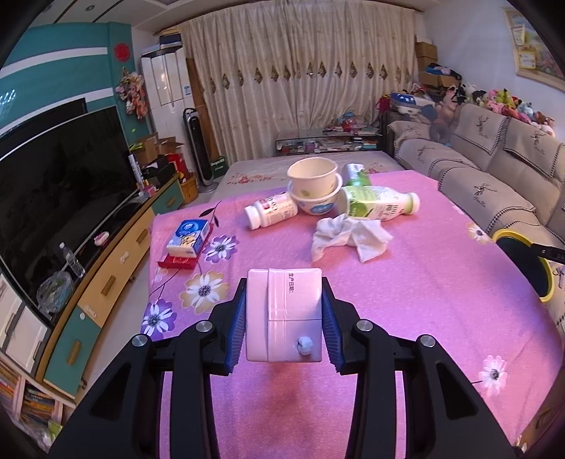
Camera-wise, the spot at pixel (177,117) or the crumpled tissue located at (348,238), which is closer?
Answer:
the crumpled tissue located at (348,238)
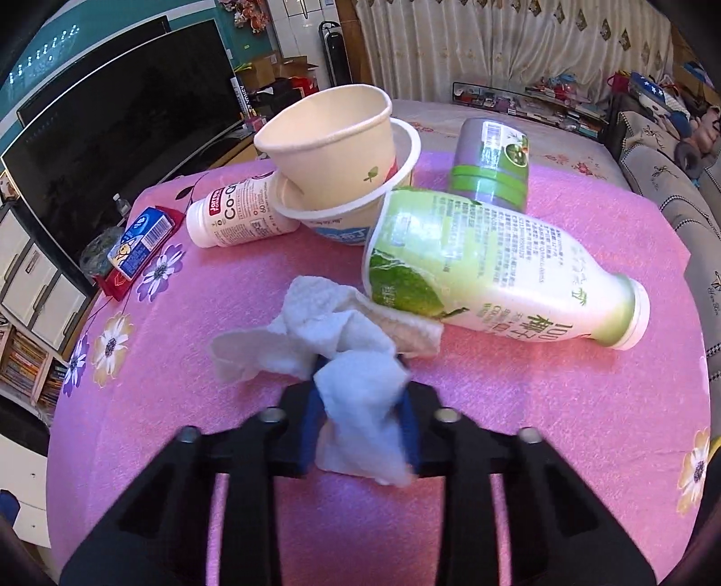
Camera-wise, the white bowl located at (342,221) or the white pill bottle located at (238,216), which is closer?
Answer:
the white bowl
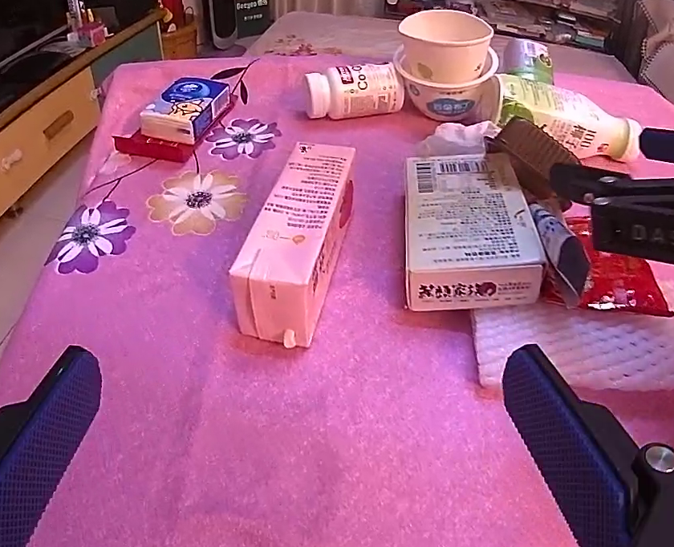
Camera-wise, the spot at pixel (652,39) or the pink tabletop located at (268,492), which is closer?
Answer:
the pink tabletop located at (268,492)
